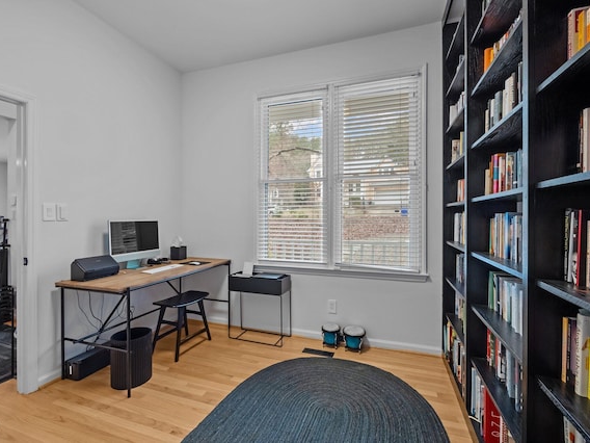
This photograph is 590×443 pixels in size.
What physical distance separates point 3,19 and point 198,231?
86.5 inches

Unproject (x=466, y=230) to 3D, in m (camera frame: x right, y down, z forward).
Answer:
(1.02, 0.05, 1.80)

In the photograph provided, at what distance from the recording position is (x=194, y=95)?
346 cm

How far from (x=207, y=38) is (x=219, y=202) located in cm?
158

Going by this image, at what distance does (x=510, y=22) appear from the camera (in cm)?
158

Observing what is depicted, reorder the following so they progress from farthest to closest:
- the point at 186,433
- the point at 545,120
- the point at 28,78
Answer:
the point at 28,78
the point at 186,433
the point at 545,120

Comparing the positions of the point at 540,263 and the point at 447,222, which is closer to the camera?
the point at 540,263

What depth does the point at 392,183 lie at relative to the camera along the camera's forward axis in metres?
2.78

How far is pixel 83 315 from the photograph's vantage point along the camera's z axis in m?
2.45

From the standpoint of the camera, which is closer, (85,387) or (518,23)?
(518,23)

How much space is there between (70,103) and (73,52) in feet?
1.32

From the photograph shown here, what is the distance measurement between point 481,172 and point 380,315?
5.17 ft

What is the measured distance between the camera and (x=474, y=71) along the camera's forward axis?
179 cm

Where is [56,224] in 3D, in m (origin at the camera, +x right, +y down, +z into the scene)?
(-1.77, 0.02, 2.24)

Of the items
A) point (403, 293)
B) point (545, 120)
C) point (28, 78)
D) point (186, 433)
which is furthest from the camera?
point (403, 293)

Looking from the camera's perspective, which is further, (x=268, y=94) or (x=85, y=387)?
(x=268, y=94)

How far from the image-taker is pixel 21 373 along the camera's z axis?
205 centimetres

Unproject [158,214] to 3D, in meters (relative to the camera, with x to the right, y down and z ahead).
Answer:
(-1.44, -0.07, 3.19)

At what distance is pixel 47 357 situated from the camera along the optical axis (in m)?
2.18

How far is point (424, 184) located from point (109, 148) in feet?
9.16

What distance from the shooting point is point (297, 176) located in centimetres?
309

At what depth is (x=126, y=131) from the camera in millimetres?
2826

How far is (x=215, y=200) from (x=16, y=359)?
2055 mm
